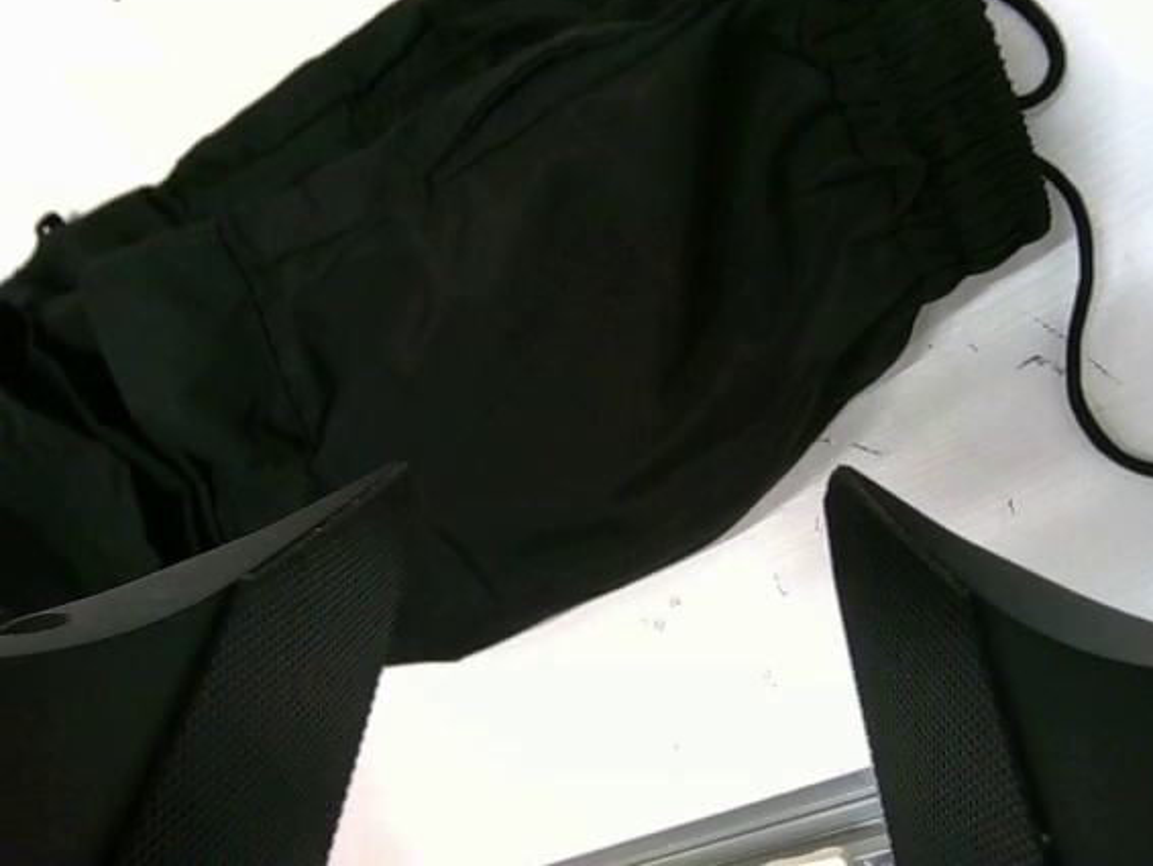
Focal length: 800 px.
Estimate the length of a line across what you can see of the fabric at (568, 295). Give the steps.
Physical size ≈ 23.4 cm
Endpoints: (385, 13), (721, 531)
Size in pixels = √((721 - 385)² + (531 - 13)²) = 617 px
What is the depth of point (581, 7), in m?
0.268
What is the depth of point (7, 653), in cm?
6.3
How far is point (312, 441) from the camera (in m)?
0.356
